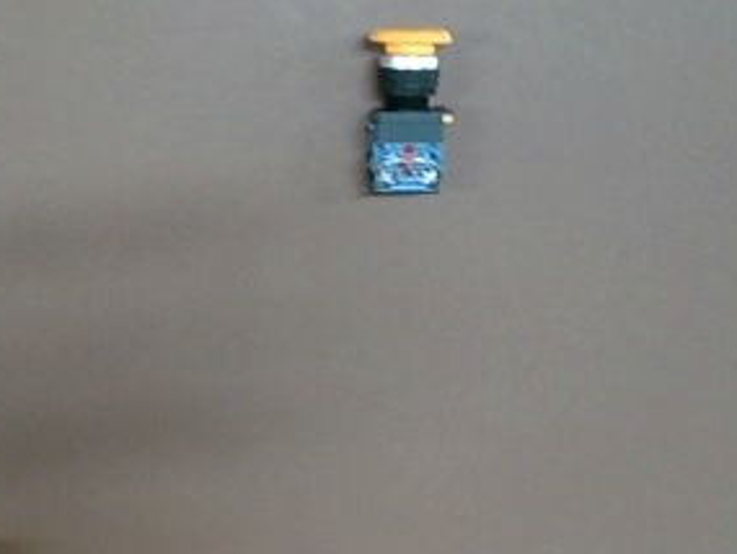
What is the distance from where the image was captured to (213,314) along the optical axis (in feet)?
1.725

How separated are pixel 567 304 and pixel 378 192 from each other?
0.387 ft

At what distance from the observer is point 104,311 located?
519 millimetres

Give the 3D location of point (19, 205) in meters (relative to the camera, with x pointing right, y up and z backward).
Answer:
(-0.180, 0.037, -0.503)

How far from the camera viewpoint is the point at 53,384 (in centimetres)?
52.2

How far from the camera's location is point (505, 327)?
546 mm

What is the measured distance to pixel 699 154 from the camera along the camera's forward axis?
1.769ft

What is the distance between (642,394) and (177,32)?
31.2 centimetres

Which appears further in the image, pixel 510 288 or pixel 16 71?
pixel 510 288

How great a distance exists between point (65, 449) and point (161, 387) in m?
0.064

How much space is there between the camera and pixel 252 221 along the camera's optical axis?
519 millimetres

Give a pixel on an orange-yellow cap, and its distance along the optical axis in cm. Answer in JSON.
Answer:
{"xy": [409, 40], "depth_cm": 48.2}

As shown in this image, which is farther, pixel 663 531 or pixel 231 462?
pixel 663 531

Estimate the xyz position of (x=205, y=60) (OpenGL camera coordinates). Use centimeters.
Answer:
(-8.2, 10.6, -50.2)

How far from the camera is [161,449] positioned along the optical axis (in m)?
0.536

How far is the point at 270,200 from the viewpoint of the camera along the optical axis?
518 millimetres

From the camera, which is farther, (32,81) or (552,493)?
(552,493)

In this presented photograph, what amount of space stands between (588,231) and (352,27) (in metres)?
0.161
